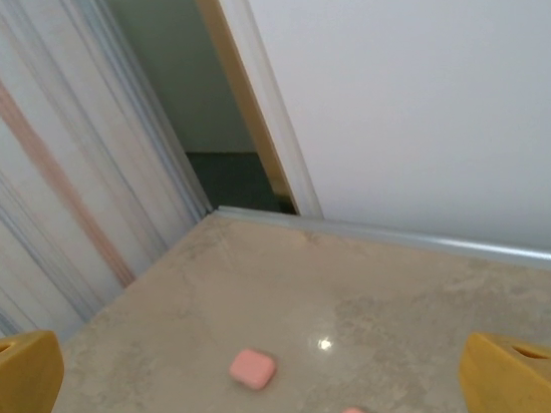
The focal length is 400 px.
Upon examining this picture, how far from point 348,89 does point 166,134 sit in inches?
17.56

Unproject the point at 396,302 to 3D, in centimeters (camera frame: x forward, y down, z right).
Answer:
(54.4, 13.0, 16.5)

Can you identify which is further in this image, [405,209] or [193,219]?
[193,219]

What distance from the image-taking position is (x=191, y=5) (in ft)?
8.789

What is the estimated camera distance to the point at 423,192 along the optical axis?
68.0 cm

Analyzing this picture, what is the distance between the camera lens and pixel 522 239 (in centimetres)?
61.9

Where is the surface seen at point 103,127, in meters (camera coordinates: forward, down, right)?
(0.809, -0.165, -0.360)

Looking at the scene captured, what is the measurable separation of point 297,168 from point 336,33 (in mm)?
301

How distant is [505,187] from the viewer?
587 millimetres

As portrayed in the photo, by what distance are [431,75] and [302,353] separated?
416 millimetres

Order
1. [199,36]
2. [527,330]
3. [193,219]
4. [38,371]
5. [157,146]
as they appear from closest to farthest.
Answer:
[38,371] → [527,330] → [157,146] → [193,219] → [199,36]

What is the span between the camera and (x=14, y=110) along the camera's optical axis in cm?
68.7

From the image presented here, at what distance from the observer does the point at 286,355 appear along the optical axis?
53.2 centimetres

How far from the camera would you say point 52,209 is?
0.751 m

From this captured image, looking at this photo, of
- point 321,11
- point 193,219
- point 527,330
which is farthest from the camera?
point 193,219

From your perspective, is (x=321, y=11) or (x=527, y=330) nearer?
(x=527, y=330)

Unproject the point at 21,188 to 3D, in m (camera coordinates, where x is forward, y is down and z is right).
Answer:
(0.706, -0.032, -0.471)

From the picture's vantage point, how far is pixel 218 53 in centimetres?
76.3

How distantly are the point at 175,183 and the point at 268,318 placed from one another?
477 millimetres

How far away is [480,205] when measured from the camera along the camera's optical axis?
63.0cm

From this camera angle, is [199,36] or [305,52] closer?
[305,52]

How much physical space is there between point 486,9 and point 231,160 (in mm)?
3122

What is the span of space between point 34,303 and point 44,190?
219mm
